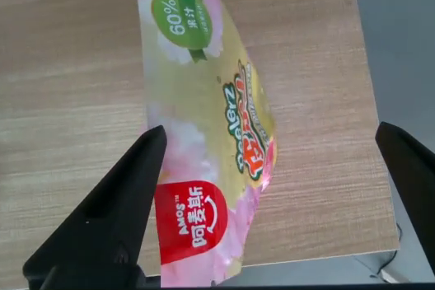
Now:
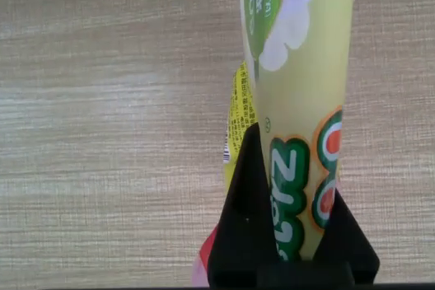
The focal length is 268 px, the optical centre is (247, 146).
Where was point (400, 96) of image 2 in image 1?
[308, 101]
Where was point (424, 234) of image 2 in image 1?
[329, 185]
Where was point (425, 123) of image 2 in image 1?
[324, 117]
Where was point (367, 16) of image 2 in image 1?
[285, 54]
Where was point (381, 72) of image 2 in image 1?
[295, 87]
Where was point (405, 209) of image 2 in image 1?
[317, 170]
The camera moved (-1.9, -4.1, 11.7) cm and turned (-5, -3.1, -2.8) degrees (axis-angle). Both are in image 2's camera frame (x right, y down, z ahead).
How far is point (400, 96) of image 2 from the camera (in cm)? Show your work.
Same point in image 1: (308, 101)
Lens distortion: small
Corrected for the turn = (308, 101) rotated by (5, 3.1, 2.8) degrees = (328, 79)
Disparity in x = 328 - 400 = -72 px
Pixels from centre = 328 - 247 = 81 px
Depth = (focal length * move right - pixels from centre * move ahead) / disparity = (268 * (-1.9) - 81 * 11.7) / (-72) = (-509.2 - 947.7) / (-72) = -1456.9 / (-72) = 20.2 cm
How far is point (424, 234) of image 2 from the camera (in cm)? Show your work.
Same point in image 1: (329, 185)
Lens distortion: small
Corrected for the turn = (329, 185) rotated by (5, 3.1, 2.8) degrees = (343, 166)
Disparity in x = 343 - 424 = -81 px
Pixels from centre = 343 - 247 = 96 px
Depth = (focal length * move right - pixels from centre * move ahead) / disparity = (268 * (-1.9) - 96 * 11.7) / (-81) = (-509.2 - 1123.2) / (-81) = -1632.4 / (-81) = 20.2 cm
